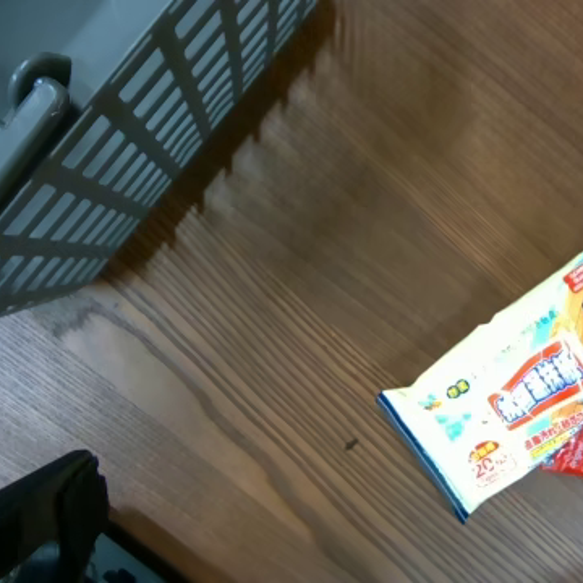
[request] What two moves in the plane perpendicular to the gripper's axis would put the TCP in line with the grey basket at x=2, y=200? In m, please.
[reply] 0.124 m to the left, 0.023 m up
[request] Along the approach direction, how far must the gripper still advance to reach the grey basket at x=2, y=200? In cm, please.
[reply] ~10.2 cm
